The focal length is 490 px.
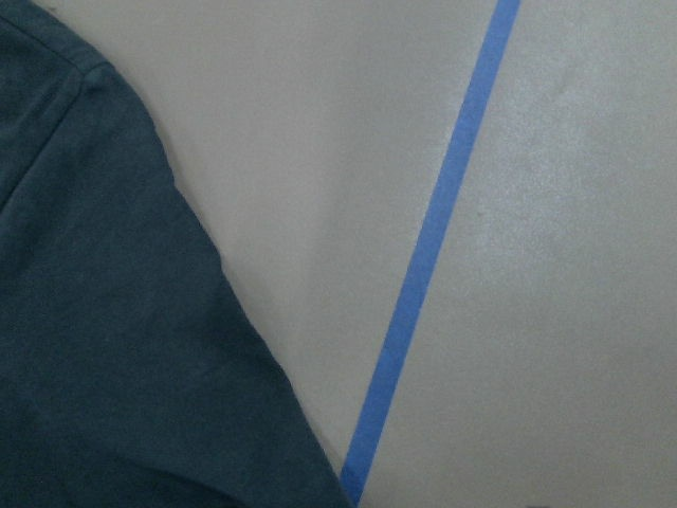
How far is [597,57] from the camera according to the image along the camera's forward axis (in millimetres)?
214

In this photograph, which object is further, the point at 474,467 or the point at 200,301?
the point at 200,301

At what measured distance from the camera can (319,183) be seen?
0.213 metres

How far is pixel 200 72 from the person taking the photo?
231 mm

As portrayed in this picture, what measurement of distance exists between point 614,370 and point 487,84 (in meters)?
0.129

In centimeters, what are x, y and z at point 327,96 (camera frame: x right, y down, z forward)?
(-0.6, -7.1, 22.2)

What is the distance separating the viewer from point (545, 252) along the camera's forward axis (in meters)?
0.197

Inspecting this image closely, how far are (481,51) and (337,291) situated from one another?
0.126 metres

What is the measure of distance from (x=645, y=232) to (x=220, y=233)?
0.175 metres

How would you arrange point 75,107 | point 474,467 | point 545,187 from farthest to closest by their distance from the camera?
point 75,107
point 545,187
point 474,467

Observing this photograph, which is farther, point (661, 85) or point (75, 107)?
point (75, 107)

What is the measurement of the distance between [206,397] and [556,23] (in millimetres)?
221

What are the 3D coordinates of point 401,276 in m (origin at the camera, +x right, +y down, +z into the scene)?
(0.025, 0.010, 0.200)

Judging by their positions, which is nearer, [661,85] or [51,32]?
[661,85]

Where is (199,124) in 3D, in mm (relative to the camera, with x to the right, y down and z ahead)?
(-65, -59, 225)

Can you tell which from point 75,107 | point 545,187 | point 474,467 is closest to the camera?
point 474,467

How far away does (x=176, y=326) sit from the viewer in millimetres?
203

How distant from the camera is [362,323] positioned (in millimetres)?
198

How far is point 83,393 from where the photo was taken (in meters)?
0.199

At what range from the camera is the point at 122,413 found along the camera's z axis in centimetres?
19.5

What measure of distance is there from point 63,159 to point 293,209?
110 mm

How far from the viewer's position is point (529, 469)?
7.07 inches

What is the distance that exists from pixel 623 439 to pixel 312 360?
0.119m
